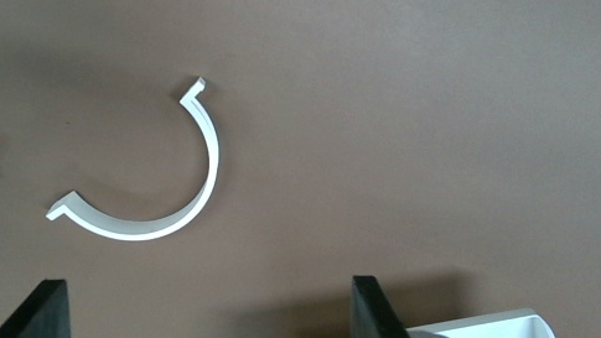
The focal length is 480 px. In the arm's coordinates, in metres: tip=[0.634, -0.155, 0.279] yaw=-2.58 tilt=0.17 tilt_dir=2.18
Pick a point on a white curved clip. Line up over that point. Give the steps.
White curved clip: at (72, 206)
Going straight down, the gripper lands at: (229, 96)
Error right in the picture ≈ -0.149 m
Error up in the picture ≈ -0.100 m
Picture right, in the arm's axes = (cos(yaw), sin(yaw)) = (cos(-2.58), sin(-2.58)) = (-0.846, -0.533)
Picture up, in the arm's axes = (-sin(yaw), cos(yaw)) = (0.533, -0.846)
Move = error right × picture right + error up × picture up = -0.149 × (-0.846, -0.533) + (-0.100) × (0.533, -0.846) = (0.073, 0.164) m
New position = tip + move = (0.634, -0.155) + (0.073, 0.164) = (0.707, 0.009) m
Length of the move = √(0.073² + 0.164²) = 0.180 m
Lined up before moving (within 0.02 m)? 0.180 ≥ 0.02, so no
